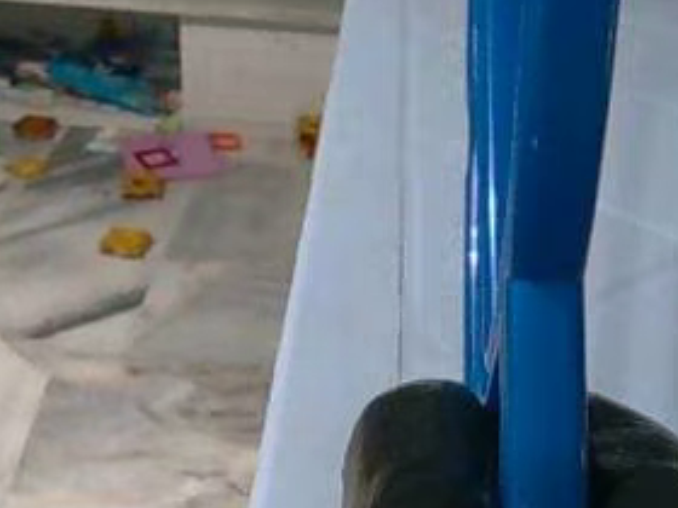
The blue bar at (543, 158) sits 7.5 centimeters from the camera.
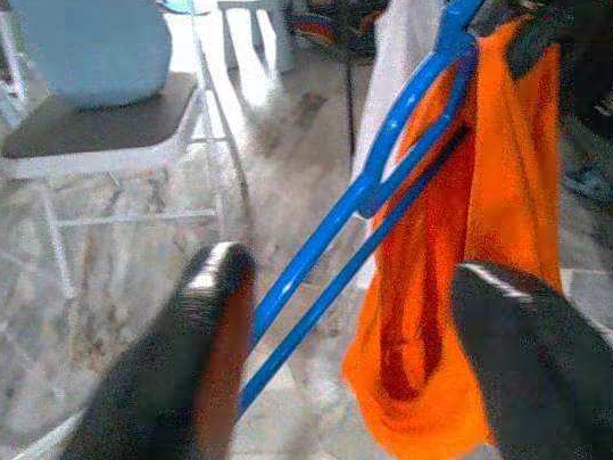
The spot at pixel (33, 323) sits 109.7 centimeters from the camera.
